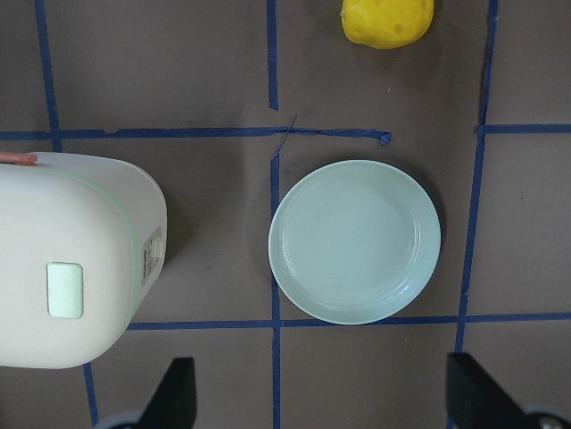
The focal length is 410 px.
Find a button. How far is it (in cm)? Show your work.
Pixel: (64, 276)
Edges: (47, 290), (82, 290)
Apparent span = 82 − 47 = 35 px
Real span ≈ 2.6 cm
Depth = focal length × real span ÷ apparent span = 410 × 2.6 ÷ 35 = 30.5 cm
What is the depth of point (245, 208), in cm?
48.8
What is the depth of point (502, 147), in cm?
47.9
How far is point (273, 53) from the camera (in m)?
0.447
